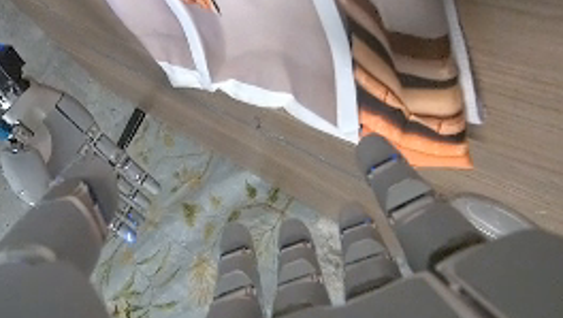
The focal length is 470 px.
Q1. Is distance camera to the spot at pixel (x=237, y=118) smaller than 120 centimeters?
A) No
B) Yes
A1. B)

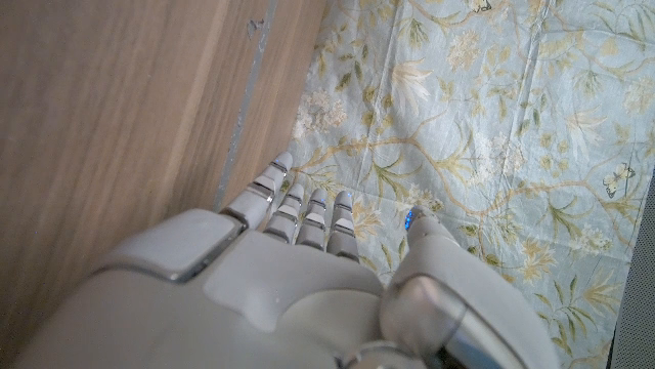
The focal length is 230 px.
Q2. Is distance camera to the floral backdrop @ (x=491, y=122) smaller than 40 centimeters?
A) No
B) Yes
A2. A)

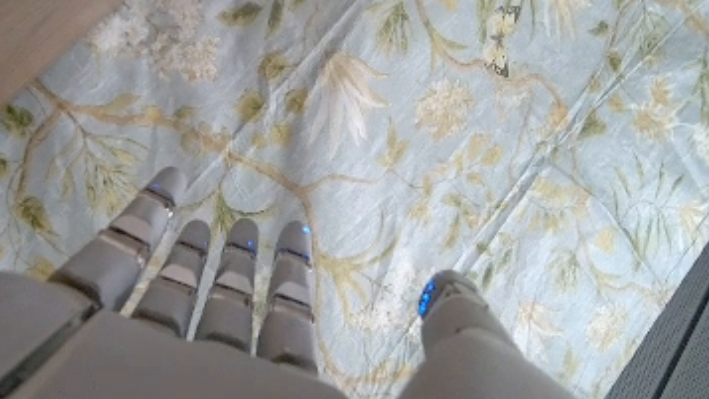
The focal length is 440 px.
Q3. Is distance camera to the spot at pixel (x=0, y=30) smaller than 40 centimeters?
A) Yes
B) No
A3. A)

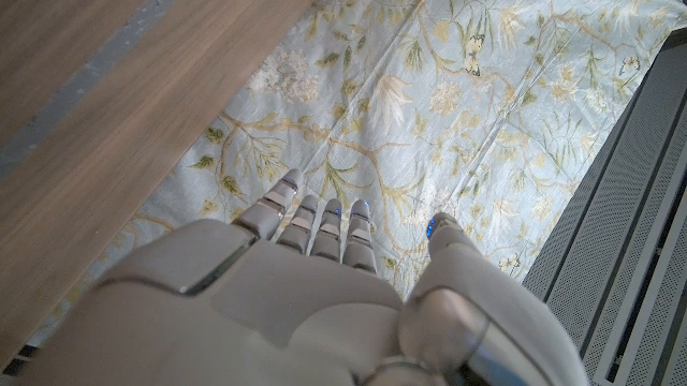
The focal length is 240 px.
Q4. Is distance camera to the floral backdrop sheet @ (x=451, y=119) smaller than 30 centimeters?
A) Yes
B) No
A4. B)

